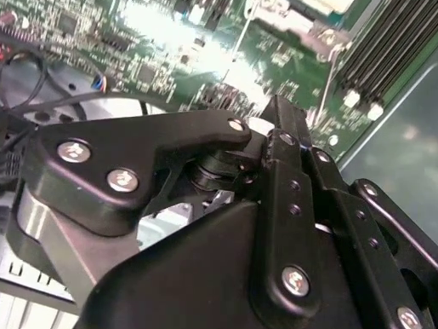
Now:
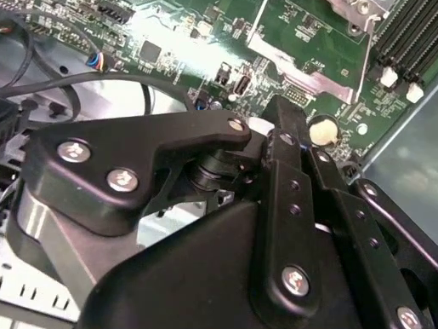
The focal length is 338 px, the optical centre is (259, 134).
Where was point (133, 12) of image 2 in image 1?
[131, 42]
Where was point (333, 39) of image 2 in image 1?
[304, 65]
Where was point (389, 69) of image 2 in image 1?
[352, 91]
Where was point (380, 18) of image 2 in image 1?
[344, 48]
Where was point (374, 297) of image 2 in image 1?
on the gripper
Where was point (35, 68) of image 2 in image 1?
[48, 89]
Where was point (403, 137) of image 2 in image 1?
[369, 148]
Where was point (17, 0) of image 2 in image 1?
[33, 31]
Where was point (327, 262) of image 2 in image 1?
on the gripper
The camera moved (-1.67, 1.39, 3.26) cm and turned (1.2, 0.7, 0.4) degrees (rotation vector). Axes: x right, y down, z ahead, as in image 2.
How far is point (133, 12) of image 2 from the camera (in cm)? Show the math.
In image 1: (131, 42)
Lens distortion: small
With the camera's turn undone = (131, 42) rotated by (-1.2, -0.7, -0.4) degrees = (126, 50)
Parallax in y = 50 - 12 = 38 px
Pixels from centre = 50 - 134 = -84 px
Depth = (focal length * move down - pixels from centre * move ahead) / parallax = (338 * 1.39 - (-84) * 3.26) / 38 = (469.82 - (-273.84)) / 38 = 743.66 / 38 = 19.6 cm
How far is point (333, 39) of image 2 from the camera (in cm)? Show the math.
In image 1: (304, 65)
Lens distortion: small
With the camera's turn undone = (304, 65) rotated by (-1.2, -0.7, -0.4) degrees = (299, 72)
Parallax in x = 299 - 333 = -34 px
Pixels from centre = 299 - 259 = 40 px
Depth = (focal length * move right - pixels from centre * move ahead) / parallax = (338 * (-1.67) - 40 * 3.26) / (-34) = (-564.46 - 130.4) / (-34) = -694.86 / (-34) = 20.4 cm
